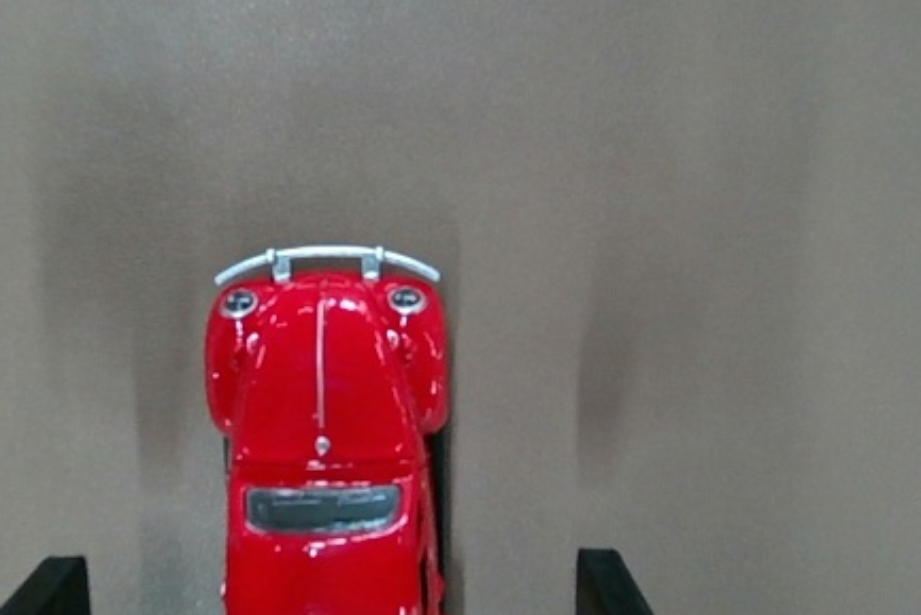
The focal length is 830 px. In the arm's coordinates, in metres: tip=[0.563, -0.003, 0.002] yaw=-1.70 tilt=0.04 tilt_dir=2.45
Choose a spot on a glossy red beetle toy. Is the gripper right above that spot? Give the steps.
Glossy red beetle toy: at (324, 360)
Where the gripper would land: (337, 570)
Offset right in the image ~ 0.000 m
Offset up in the image ~ 0.045 m
Image right, in the arm's axes = (cos(yaw), sin(yaw)) = (cos(-1.70), sin(-1.70)) = (-0.129, -0.992)
Image up, in the arm's axes = (-sin(yaw), cos(yaw)) = (0.992, -0.129)
Move = offset right * image right + offset up * image up = 0.000 * (-0.129, -0.992) + 0.045 * (0.992, -0.129) = (0.045, -0.006) m
Target = tip + move = (0.563, -0.003) + (0.045, -0.006) = (0.608, -0.009) m
Distance to move = sqrt(0.045**2 + (-0.006)**2) = 0.045 m
Lined up (within 0.02 m)? 0.045 >= 0.02, so no
